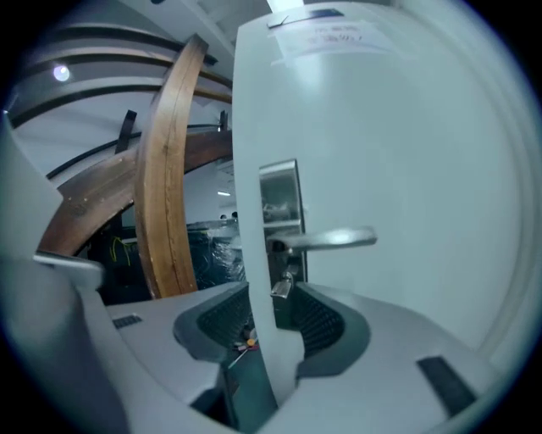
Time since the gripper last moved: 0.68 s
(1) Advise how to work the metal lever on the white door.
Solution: Press down gently, then pull or push.
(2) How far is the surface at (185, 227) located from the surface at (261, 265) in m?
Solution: Roughly 0.361 m in a straight line.
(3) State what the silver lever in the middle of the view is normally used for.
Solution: It is normally used to unlatch and open a door.
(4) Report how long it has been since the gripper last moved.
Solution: 0.68 s
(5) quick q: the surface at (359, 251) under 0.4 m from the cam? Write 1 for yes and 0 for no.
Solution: 1
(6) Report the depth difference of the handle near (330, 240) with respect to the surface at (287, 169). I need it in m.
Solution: -0.071 m.
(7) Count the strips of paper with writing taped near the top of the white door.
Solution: There is one strip of paper taped there.
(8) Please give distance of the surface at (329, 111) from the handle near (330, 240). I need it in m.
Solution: 0.209 m
